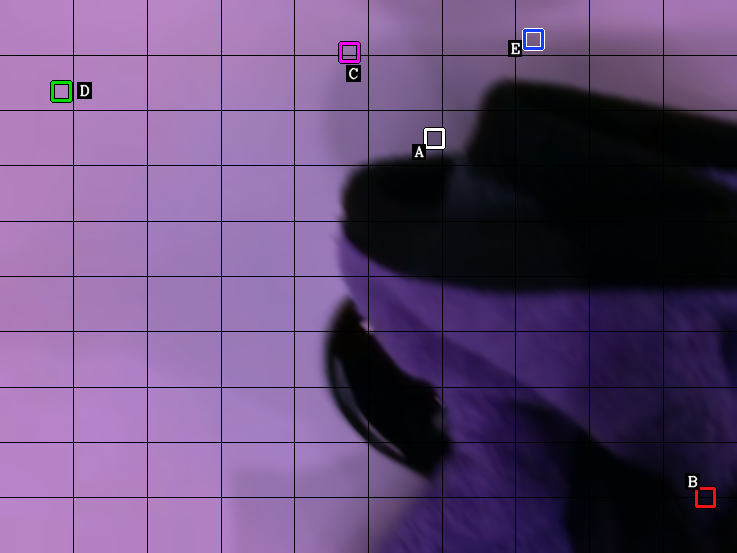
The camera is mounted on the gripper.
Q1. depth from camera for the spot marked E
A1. Around 13.3 cm.

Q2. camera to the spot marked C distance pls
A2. Around 13.5 cm.

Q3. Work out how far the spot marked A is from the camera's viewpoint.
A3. Around 13.6 cm.

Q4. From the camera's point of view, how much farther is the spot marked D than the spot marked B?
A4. Around 5.1 cm.

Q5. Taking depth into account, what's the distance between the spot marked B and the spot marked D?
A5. Around 13.2 cm.

